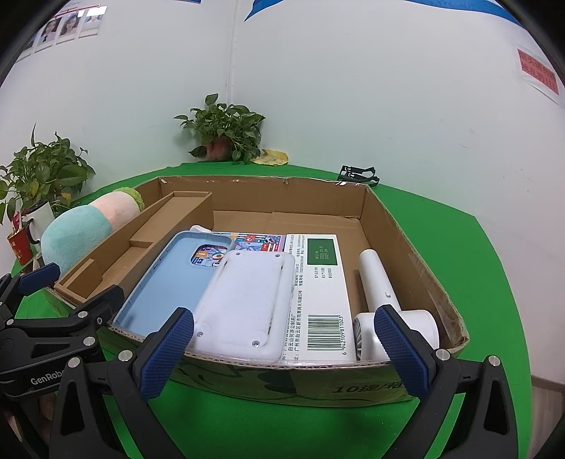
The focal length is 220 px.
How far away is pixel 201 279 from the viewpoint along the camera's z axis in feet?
0.625

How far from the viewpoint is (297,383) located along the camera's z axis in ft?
0.322

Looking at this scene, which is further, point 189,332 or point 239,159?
point 239,159

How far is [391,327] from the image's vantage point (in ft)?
0.276

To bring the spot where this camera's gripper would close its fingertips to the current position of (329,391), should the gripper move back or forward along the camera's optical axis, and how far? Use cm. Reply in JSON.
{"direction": "back", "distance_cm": 2.7}

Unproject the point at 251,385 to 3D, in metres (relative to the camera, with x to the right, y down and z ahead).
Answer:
(-0.018, 0.083, 0.106)

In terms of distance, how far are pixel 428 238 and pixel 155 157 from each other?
1.176 m

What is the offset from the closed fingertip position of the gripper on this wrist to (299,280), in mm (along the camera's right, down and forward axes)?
(14, -4, 59)

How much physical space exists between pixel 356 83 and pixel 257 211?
27.87 inches

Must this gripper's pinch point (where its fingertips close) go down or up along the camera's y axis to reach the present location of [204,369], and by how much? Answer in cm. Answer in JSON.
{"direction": "down", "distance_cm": 3.4}

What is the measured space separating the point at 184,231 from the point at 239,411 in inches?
8.10

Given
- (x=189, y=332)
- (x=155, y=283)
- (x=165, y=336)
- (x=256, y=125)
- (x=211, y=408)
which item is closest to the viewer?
(x=165, y=336)

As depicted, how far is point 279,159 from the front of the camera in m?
1.016

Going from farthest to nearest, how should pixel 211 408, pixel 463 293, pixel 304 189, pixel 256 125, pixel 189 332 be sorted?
pixel 256 125 > pixel 304 189 > pixel 463 293 > pixel 211 408 > pixel 189 332

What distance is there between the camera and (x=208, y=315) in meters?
0.132

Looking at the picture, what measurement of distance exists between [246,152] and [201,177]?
691mm

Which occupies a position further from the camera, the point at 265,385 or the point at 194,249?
the point at 194,249

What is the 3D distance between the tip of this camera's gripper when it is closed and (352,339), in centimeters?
5.5

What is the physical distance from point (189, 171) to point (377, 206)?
835 millimetres

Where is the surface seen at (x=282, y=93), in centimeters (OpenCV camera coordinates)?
(0.0, -72.0, 86.9)

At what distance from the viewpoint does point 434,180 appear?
61.5 centimetres

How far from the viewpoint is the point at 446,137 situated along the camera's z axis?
52.3cm

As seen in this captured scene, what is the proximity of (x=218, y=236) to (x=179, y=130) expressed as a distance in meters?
1.043

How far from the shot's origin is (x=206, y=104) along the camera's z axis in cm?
98.1

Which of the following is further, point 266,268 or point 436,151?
point 436,151

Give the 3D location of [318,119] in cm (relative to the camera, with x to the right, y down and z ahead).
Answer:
(15.7, -53.3, 82.2)

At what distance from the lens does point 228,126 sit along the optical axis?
928 mm
